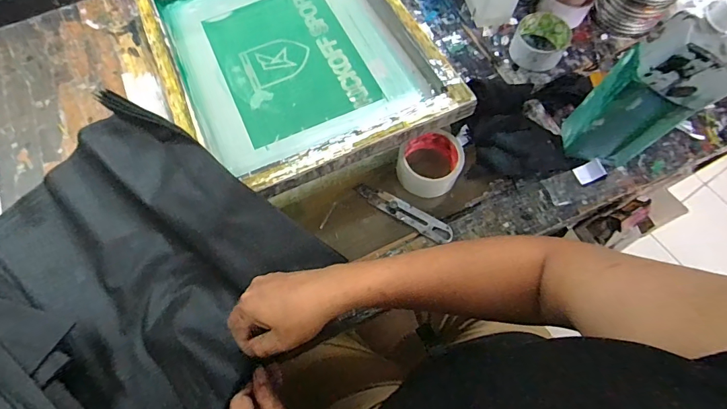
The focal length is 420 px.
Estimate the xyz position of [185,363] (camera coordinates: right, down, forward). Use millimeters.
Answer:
(-209, 186, 484)

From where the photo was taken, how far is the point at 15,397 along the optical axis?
0.41m

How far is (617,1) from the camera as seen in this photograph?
2.183 feet

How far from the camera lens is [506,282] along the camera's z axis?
1.325ft

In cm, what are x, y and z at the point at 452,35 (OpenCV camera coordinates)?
(15.6, -29.7, 72.9)

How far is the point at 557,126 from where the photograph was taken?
668mm

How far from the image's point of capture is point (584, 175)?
638mm

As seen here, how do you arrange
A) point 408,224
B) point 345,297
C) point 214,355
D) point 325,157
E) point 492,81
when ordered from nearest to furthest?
1. point 345,297
2. point 214,355
3. point 325,157
4. point 408,224
5. point 492,81

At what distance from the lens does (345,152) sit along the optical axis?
22.08 inches

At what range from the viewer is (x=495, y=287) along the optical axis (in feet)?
1.33

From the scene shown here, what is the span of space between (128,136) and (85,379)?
12.62 inches

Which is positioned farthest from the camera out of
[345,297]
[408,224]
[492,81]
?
[492,81]

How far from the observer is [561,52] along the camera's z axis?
68.5 cm

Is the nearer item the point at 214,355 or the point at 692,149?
the point at 214,355

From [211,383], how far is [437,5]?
69.8cm

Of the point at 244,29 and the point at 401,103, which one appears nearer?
the point at 401,103

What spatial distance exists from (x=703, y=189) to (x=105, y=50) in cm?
193.8

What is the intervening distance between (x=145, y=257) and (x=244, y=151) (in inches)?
7.94

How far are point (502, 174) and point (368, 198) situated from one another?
207 millimetres

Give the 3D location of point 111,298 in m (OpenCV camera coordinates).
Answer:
(-0.344, 0.128, 0.556)

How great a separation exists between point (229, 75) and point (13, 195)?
14.95 inches

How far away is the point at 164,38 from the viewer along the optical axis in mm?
657

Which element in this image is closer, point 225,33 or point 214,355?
point 214,355
